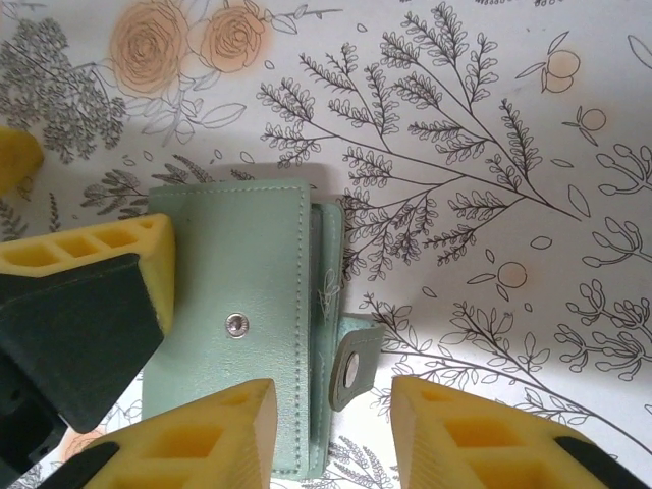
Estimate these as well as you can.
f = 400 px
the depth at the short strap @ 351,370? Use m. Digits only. 0.119
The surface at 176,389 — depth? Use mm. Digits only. 152
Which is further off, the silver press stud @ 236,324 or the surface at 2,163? surface at 2,163
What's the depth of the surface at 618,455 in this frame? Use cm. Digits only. 12.5
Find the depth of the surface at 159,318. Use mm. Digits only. 127
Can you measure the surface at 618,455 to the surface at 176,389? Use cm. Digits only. 15.3
